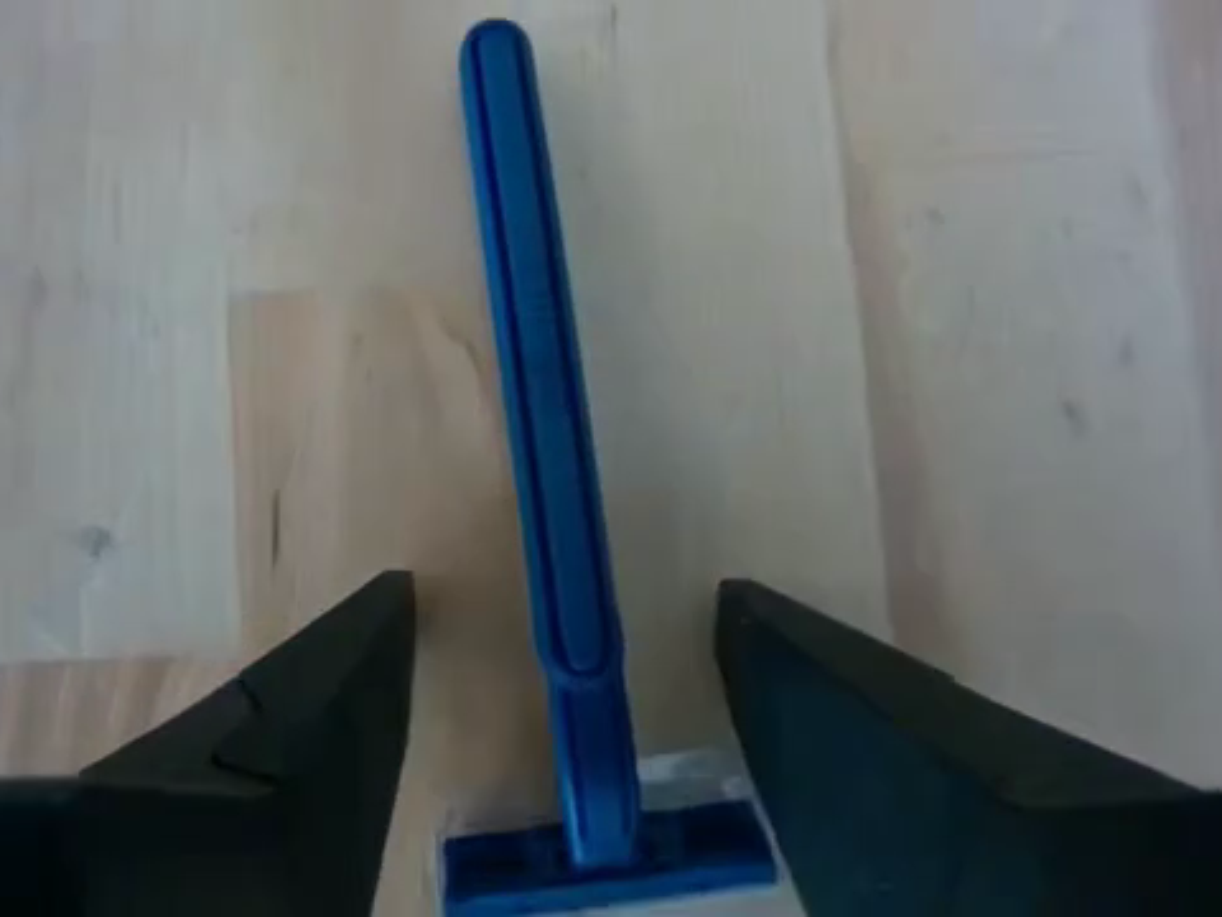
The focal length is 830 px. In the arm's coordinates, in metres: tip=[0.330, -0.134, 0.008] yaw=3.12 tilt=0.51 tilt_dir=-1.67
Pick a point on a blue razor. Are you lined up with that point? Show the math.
Blue razor: at (538, 383)
Where the gripper would land: (570, 610)
Offset right in the picture ≈ -0.005 m
Offset up in the picture ≈ 0.028 m
Picture right, in the arm's axes = (cos(yaw), sin(yaw)) = (cos(3.12), sin(3.12)) = (-1.000, 0.022)
Picture up, in the arm's axes = (-sin(yaw), cos(yaw)) = (-0.022, -1.000)
Move = offset right × picture right + offset up × picture up = -0.005 × (-1.000, 0.022) + 0.028 × (-0.022, -1.000) = (0.004, -0.028) m
Target = tip + move = (0.330, -0.134) + (0.004, -0.028) = (0.334, -0.162) m
Distance to move = √(0.004² + (-0.028)²) = 0.028 m
Lined up (within 0.02 m)? 0.028 ≥ 0.02, so no
